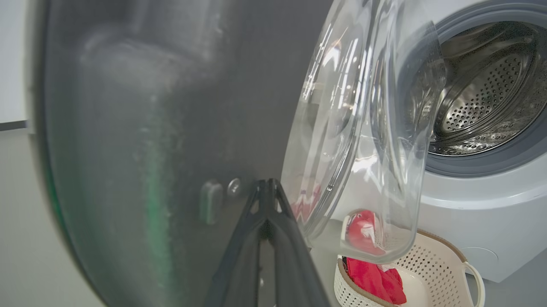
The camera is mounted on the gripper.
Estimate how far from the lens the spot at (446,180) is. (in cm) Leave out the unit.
46.1
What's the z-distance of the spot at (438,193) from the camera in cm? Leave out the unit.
48.0
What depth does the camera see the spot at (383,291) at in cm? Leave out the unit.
43.1
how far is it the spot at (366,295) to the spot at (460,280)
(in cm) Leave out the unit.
24.0
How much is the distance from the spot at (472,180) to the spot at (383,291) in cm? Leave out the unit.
30.3
